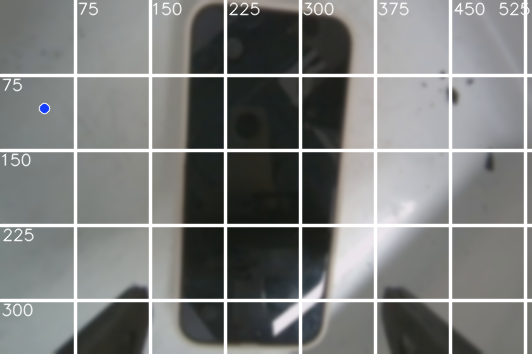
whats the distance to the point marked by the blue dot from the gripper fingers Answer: 116 millimetres
